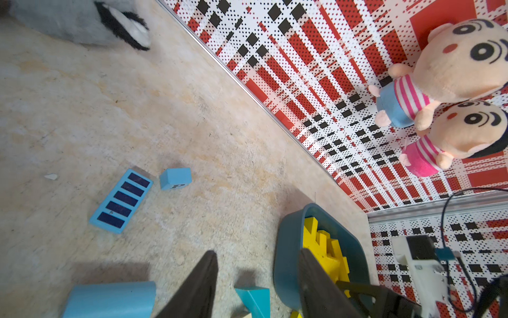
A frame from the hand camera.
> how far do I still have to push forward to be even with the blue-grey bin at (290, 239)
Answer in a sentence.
The fingertips would come level with the blue-grey bin at (290, 239) after a forward move of 145 millimeters.
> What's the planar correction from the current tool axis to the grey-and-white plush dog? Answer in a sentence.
Centering the claw on the grey-and-white plush dog means moving it 173 millimeters to the left and 120 millimeters up.
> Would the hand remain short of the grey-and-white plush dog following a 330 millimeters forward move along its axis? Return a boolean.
False
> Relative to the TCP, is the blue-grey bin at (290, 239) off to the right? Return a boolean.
True
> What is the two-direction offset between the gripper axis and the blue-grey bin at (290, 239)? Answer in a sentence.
The alignment correction needed for the blue-grey bin at (290, 239) in the gripper's own frame is 56 millimeters to the right and 160 millimeters down.
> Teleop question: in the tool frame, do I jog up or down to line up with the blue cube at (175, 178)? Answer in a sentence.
In gripper coordinates, pointing straight at the blue cube at (175, 178) requires the gripper to move down.
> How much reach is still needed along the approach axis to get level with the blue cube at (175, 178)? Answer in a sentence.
To be level with the blue cube at (175, 178), the gripper must still advance 119 millimeters.
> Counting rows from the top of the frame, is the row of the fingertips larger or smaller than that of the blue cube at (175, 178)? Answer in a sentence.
The row number is larger for the fingertips.
